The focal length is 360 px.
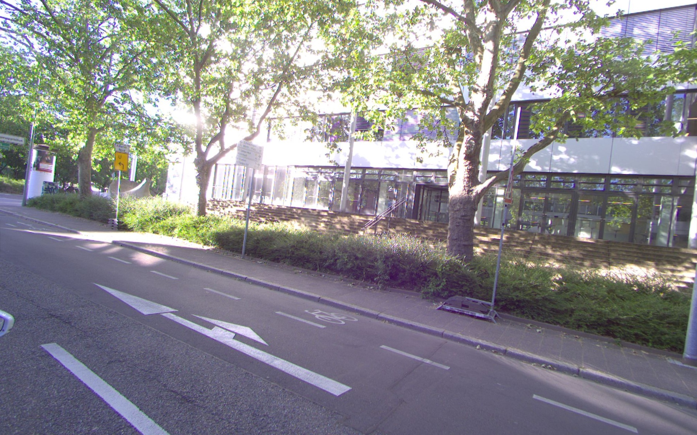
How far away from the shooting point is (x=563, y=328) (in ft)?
22.5

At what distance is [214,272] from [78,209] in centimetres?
1336

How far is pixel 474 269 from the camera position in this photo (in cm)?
846

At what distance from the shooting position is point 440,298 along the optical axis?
8.15m

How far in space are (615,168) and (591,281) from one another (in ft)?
41.0

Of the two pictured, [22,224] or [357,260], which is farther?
[22,224]

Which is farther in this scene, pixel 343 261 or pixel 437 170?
pixel 437 170

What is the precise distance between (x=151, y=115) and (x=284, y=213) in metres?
9.76

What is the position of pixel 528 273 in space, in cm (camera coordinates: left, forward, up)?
(-416, 836, -104)

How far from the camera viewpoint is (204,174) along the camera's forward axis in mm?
13849

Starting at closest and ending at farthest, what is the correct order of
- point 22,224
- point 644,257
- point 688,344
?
1. point 688,344
2. point 644,257
3. point 22,224

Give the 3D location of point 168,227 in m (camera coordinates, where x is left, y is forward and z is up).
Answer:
(7.03, 13.88, 0.01)

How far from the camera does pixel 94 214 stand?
16882 millimetres

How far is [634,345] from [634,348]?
0.05 metres

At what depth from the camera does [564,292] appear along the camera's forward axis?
790 centimetres

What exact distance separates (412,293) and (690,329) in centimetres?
481

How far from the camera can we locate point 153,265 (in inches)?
350

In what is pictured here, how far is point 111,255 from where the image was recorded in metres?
9.51

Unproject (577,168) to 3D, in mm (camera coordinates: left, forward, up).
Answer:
(-11334, 17889, 2808)

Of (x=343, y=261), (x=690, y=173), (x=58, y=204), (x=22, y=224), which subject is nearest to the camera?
(x=343, y=261)

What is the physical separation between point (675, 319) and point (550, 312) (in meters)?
1.95

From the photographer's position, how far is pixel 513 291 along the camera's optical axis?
7.55m

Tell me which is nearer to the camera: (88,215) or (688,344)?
(688,344)
